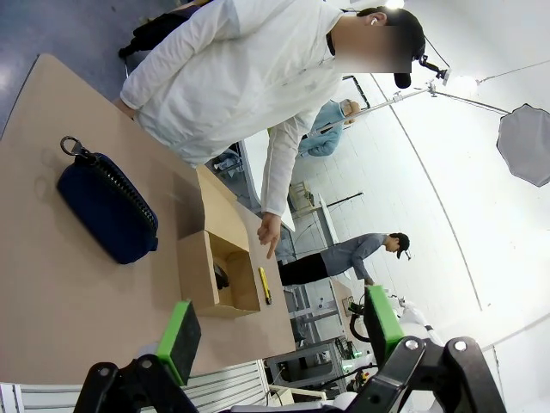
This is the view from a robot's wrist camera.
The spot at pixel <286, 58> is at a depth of 2.4 feet.
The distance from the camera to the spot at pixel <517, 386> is 8.9 feet.
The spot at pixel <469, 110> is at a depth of 13.7 feet.
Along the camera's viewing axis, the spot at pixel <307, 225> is 14.1 feet out.
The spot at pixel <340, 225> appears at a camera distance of 14.9 feet.
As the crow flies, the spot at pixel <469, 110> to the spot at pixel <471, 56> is 3.0 feet.
